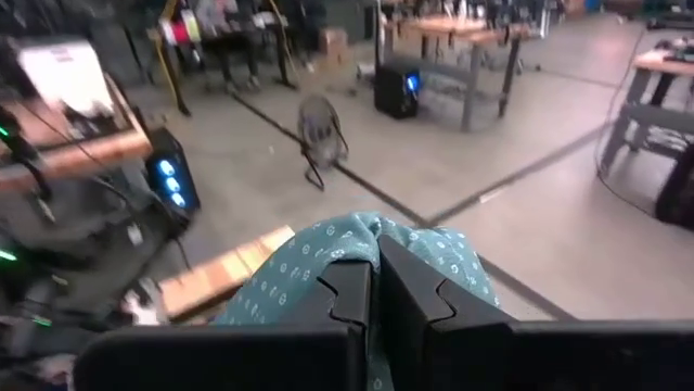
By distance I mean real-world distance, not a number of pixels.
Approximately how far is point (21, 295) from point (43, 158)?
746mm

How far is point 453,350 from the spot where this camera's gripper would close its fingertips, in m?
0.060

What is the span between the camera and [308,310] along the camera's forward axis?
6.2 cm

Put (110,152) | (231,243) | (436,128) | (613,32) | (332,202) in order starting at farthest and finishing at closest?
(613,32) > (436,128) > (332,202) > (231,243) > (110,152)

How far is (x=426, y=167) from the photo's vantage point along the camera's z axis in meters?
2.907

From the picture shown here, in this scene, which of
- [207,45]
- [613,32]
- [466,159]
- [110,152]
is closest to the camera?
[110,152]

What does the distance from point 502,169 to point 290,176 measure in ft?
5.718

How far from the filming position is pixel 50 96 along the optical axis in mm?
1129

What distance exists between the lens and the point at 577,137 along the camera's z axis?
3266 millimetres

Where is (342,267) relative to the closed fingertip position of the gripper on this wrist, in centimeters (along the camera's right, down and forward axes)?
(-1.2, -0.2, -2.8)

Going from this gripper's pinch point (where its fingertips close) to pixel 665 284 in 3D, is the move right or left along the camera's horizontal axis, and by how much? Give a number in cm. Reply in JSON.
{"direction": "right", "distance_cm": 164.4}

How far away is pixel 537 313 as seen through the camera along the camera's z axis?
66.45 inches

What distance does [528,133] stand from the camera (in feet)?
11.078

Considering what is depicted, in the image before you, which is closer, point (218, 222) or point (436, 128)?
point (218, 222)

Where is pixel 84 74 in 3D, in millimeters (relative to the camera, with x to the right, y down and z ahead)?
(-872, -406, 1157)

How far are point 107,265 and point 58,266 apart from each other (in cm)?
8.1

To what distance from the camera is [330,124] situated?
297.3 cm

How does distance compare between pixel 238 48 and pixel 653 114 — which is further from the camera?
pixel 238 48

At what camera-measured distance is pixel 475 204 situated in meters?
2.442

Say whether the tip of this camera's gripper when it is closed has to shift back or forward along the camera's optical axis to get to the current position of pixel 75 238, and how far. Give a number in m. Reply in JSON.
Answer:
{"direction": "forward", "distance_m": 0.398}

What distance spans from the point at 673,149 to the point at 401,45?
8.805ft

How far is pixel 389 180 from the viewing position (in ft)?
9.085

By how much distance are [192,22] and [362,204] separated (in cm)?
338.4

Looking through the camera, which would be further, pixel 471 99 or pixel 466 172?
pixel 471 99

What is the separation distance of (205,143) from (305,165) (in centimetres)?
116.9

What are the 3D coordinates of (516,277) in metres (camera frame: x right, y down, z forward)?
(0.913, 0.433, 1.876)

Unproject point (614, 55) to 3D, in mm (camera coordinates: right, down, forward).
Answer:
(3771, -1977, 4898)
